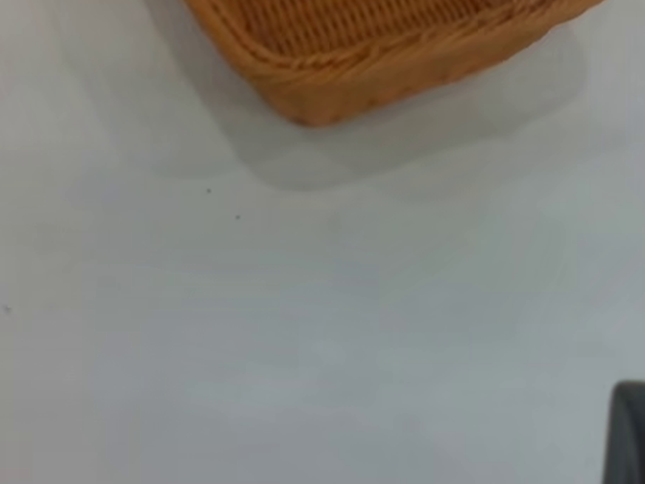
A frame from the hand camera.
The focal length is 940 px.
Q1. Give the depth of pixel (430, 452) relative to the camera.
A1. 16.3 inches.

Q2. Would you say pixel (8, 376) lies more than 30 inches from where the camera is? Yes or no?
A2. no

Q3. Tell me how far into the scene pixel (583, 398) sits, measured from the camera.
A3. I'd say 17.0 inches.

Q4. From the camera, how far is pixel (327, 455)?
A4. 16.2 inches from the camera.

